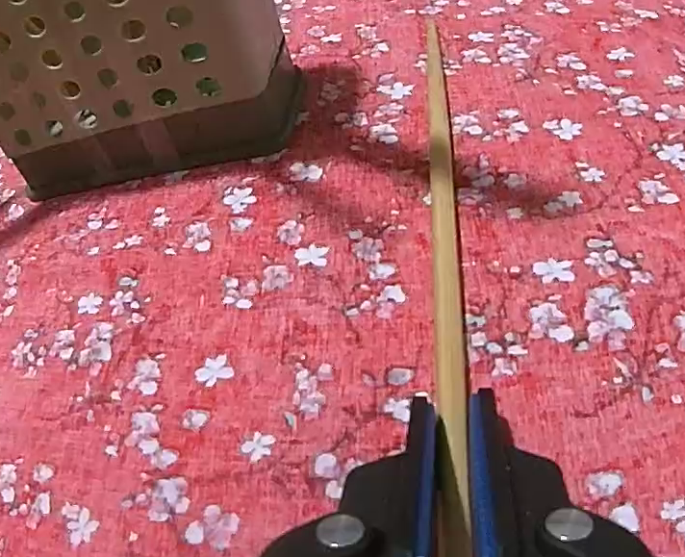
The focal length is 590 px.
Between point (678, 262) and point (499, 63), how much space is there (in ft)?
0.386

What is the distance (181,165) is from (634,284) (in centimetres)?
16.7

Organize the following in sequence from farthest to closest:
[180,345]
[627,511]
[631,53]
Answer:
1. [631,53]
2. [180,345]
3. [627,511]

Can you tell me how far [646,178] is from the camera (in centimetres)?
16.3

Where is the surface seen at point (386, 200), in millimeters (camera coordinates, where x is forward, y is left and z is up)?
(182, -13, 24)

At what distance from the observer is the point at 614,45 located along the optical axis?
21.3 centimetres

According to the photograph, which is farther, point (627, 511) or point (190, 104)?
point (190, 104)

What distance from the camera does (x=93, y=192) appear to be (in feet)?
0.757

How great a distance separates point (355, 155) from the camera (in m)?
0.201

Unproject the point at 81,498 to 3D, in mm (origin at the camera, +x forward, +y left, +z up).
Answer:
(141, 73, -58)

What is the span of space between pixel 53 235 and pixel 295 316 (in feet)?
0.405

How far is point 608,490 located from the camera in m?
0.110

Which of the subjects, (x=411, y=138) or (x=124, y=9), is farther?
(x=411, y=138)

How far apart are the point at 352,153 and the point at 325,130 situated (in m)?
0.020

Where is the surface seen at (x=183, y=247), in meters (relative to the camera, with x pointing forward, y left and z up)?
(0.192, 0.053, 0.010)

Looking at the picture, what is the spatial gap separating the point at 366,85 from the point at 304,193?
0.065 meters

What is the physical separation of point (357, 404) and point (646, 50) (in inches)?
7.31

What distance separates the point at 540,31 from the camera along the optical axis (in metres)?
0.231

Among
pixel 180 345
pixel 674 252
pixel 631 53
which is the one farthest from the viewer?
pixel 631 53

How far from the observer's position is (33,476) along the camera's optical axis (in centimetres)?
14.9

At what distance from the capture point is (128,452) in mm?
147

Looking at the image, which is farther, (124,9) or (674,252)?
(124,9)

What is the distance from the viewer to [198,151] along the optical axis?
217 mm
